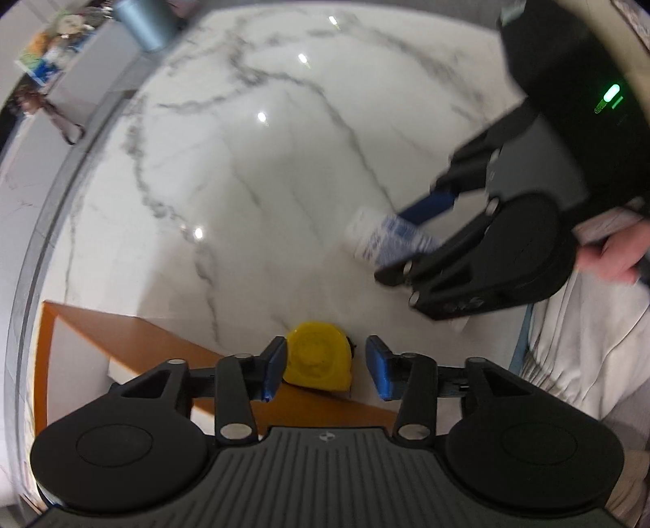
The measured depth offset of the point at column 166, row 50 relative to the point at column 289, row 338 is eight hundred one millimetres.
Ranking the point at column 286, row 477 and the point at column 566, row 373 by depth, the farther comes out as the point at column 566, row 373.
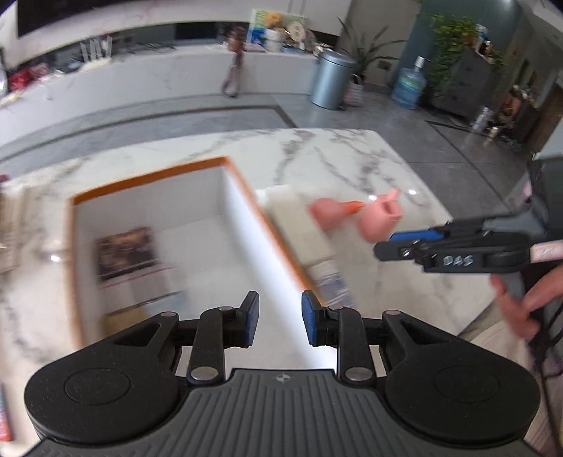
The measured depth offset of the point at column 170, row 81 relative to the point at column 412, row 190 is seven hundred twenty-seven millimetres.
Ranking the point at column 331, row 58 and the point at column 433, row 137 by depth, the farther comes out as the point at column 433, row 137.
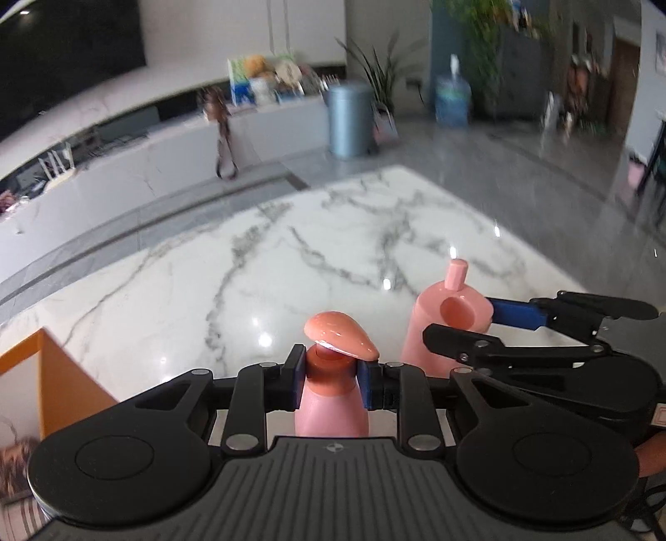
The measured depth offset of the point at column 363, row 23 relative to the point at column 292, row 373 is one thousand three hundred forty-five millimetres.
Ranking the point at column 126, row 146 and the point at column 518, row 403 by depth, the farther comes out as the point at column 126, row 146.
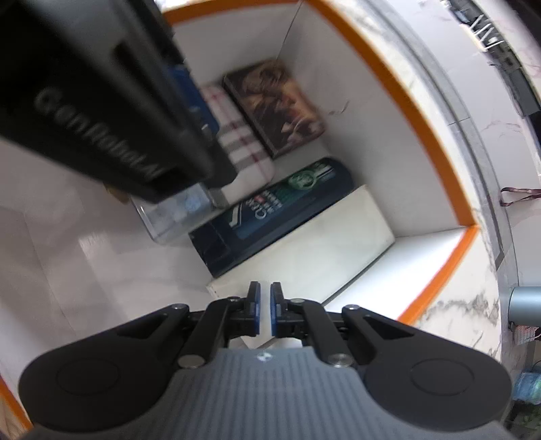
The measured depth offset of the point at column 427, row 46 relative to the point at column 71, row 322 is seven hundred ninety-seven millimetres.
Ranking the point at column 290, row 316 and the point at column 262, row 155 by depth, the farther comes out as the point at column 262, row 155.
